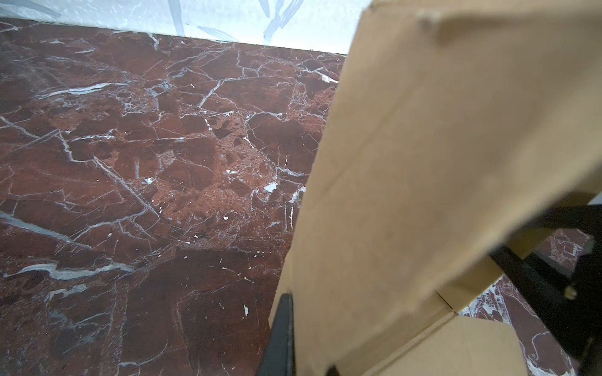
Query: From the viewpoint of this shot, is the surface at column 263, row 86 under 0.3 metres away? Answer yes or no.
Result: no
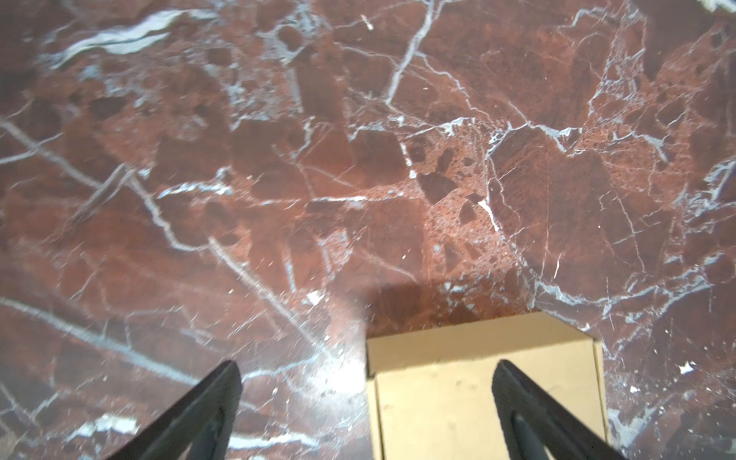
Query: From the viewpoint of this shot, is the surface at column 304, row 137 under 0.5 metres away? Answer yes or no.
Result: yes
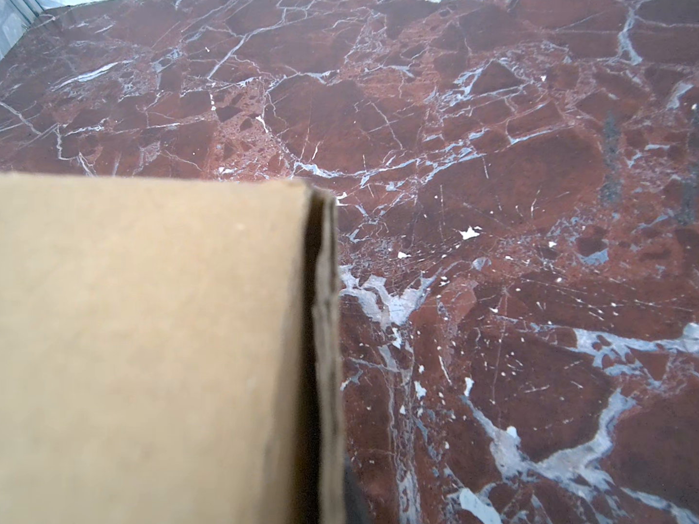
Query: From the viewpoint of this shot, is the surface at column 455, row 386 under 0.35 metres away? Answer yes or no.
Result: yes
